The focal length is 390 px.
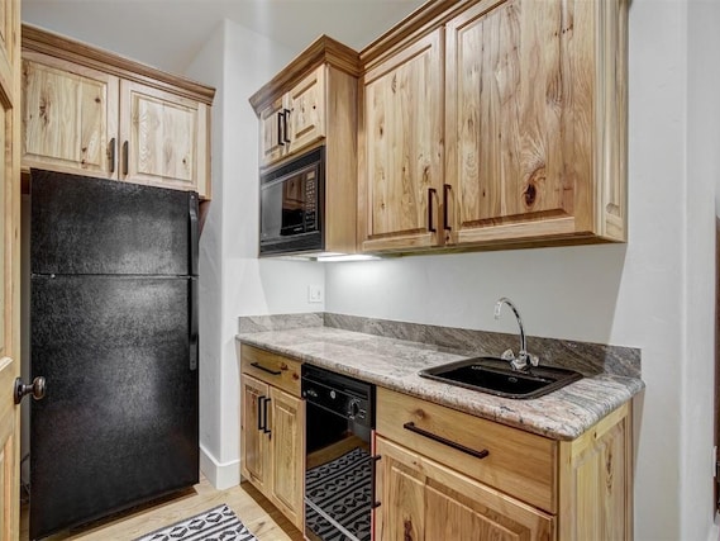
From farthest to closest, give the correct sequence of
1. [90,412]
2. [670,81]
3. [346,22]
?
[346,22] > [90,412] > [670,81]

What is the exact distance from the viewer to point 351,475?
1.54 meters

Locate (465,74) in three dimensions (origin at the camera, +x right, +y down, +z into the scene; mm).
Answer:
(399, -745, 1486)

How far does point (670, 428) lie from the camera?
127 cm

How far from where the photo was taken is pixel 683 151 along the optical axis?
50.0 inches

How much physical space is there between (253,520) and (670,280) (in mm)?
2138

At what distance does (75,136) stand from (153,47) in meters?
0.95

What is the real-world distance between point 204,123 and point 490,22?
1.81m

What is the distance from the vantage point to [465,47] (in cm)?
149

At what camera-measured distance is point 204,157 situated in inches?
98.0

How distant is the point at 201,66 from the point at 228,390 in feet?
7.00

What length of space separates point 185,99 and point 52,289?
1.32 m

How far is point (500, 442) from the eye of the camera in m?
1.07

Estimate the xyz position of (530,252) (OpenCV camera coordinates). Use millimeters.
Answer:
(718, -74, 1641)

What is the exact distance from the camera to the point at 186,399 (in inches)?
87.3

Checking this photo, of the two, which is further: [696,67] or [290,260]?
[290,260]

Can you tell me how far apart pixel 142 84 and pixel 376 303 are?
185 centimetres

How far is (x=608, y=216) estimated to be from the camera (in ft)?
4.05

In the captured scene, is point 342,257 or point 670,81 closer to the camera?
point 670,81

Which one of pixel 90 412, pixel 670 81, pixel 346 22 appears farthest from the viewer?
pixel 346 22

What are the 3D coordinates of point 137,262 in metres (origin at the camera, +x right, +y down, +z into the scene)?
(-1.16, -0.04, 2.05)

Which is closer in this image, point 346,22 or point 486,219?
point 486,219

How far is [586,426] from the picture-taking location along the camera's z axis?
3.22 ft
